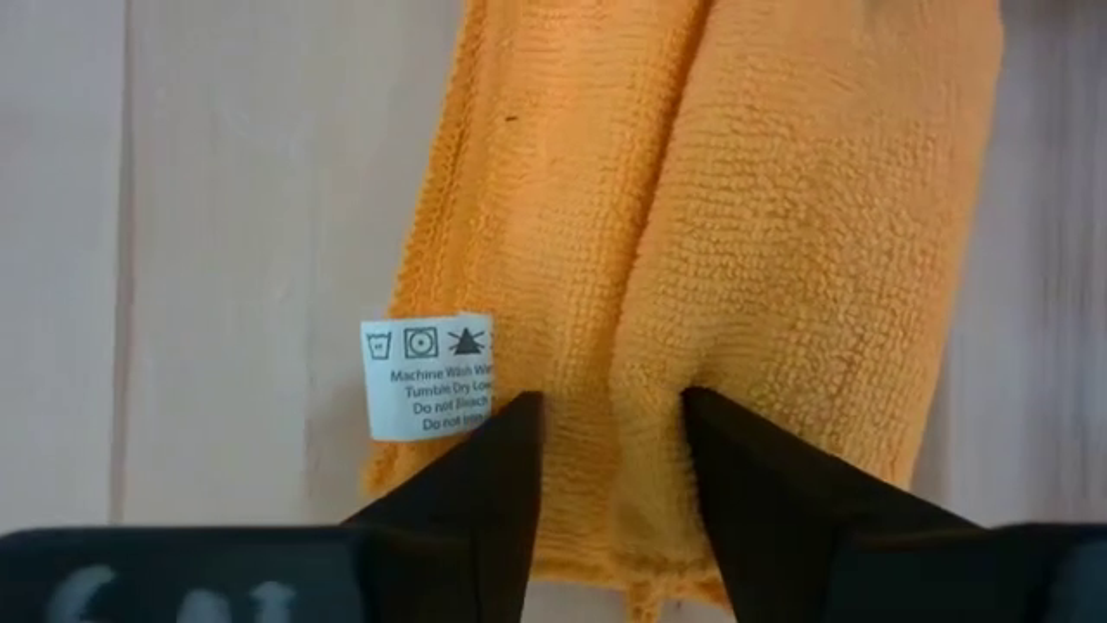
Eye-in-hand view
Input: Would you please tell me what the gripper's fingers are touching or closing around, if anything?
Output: The fingers appear to be closing around a fold of the orange fabric.
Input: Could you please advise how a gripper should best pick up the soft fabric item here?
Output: Pinch a fold and lift gently.
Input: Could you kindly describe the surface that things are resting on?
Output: It is a pale, light-coloured surface that looks like wooden boards.
Input: What gripper opening do I need for the white care label at (426, 376)? Answer in m.
Output: 0.025
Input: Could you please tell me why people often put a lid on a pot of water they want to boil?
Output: To trap heat so it boils faster.
